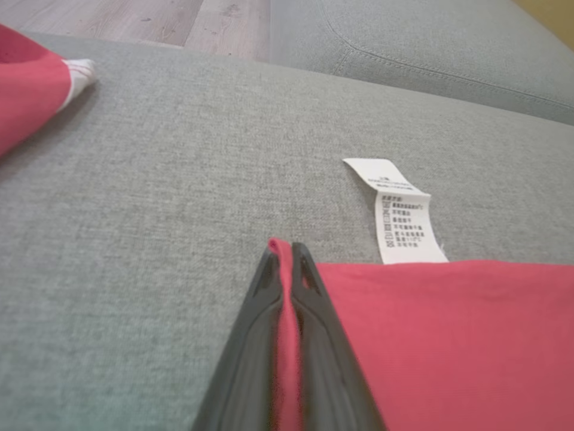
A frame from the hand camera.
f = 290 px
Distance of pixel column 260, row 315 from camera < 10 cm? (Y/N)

Y

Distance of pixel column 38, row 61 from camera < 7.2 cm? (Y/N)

N

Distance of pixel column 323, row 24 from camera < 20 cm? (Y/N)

N

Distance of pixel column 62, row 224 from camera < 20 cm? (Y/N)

Y

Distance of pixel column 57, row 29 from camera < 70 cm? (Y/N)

N

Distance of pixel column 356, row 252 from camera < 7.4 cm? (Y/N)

N

